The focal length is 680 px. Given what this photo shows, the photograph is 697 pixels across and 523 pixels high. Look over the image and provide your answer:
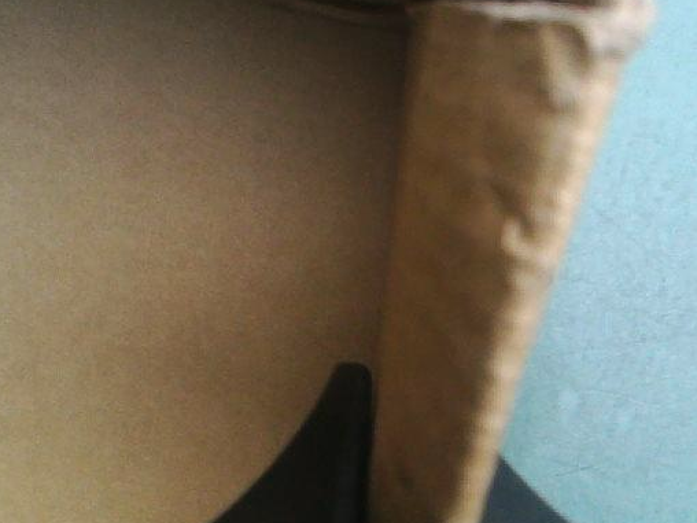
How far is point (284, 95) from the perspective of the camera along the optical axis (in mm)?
155

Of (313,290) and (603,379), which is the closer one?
(313,290)

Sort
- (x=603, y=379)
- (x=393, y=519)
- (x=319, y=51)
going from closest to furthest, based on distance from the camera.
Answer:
(x=393, y=519) → (x=319, y=51) → (x=603, y=379)

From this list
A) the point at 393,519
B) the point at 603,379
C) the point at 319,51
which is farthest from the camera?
the point at 603,379

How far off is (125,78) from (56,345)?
68mm

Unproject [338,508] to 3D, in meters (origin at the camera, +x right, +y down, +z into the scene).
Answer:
(-0.001, 0.028, 0.077)

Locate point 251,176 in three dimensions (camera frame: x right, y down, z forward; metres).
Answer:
(-0.023, -0.020, 0.160)

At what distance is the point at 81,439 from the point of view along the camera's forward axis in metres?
0.180

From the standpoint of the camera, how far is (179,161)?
161 mm

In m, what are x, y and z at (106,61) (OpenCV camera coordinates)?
(-0.055, -0.046, 0.156)

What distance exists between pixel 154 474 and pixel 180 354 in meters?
0.033

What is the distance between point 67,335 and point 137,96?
62 millimetres

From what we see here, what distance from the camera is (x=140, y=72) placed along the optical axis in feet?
0.512

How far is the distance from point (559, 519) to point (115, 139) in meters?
0.129

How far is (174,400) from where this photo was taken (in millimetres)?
176

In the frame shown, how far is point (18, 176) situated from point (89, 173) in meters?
0.017

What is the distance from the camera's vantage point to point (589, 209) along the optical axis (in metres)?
0.254

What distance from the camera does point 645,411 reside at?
0.827ft

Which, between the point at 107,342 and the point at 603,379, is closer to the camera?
the point at 107,342

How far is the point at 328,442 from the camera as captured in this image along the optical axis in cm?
9.2

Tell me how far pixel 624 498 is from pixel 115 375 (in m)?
0.188

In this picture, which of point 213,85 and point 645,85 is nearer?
point 213,85

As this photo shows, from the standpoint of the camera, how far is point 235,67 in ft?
0.505
